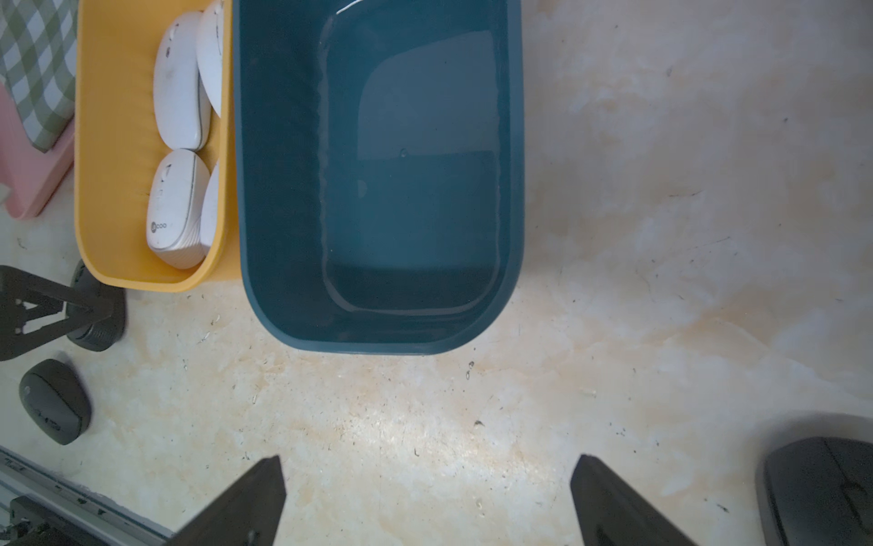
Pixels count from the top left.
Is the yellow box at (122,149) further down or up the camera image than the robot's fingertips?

The yellow box at (122,149) is further up in the camera image.

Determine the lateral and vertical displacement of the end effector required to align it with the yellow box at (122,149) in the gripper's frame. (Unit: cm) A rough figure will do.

The in-plane displacement from the gripper axis to the yellow box at (122,149) amounts to 26 centimetres to the left and 7 centimetres up.

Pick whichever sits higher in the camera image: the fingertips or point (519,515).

In the camera image, the fingertips appear higher than point (519,515).

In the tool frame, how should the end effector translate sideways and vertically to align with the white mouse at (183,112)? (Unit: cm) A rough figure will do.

It's 21 centimetres to the left and 10 centimetres up in the gripper's frame.

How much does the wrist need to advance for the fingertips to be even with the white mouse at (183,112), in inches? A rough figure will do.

Estimated 9 inches.

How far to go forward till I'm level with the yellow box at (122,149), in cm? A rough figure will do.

Something like 21 centimetres.

